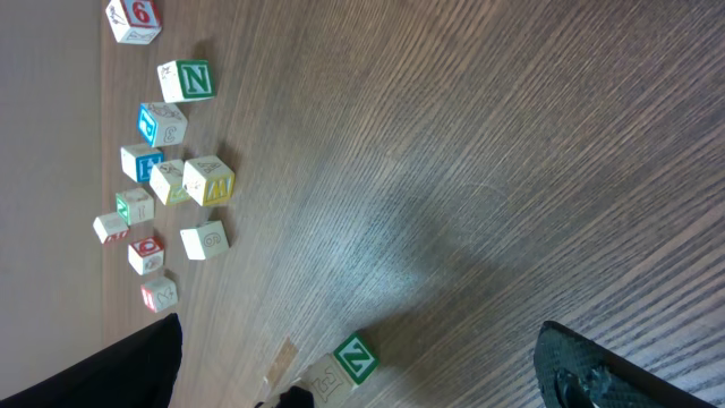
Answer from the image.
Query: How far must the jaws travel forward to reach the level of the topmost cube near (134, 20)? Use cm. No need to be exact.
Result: 28 cm
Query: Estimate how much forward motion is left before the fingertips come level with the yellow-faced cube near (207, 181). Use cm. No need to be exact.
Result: 21 cm
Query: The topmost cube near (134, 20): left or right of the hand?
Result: Left
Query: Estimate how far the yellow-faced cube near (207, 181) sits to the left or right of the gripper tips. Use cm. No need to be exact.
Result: 13 cm to the left
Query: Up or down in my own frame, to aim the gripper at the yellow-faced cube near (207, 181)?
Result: Down
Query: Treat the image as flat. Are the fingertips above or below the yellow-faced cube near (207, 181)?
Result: Below
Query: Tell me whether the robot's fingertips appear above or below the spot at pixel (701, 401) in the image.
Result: Above
